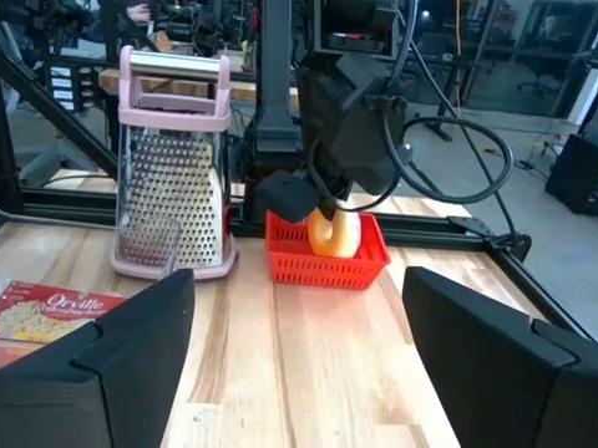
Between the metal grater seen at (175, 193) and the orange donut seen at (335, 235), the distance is 19.6 centimeters.
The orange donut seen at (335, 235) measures 6.5 centimeters across.
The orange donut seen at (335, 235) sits 49.2 centimeters from the camera.
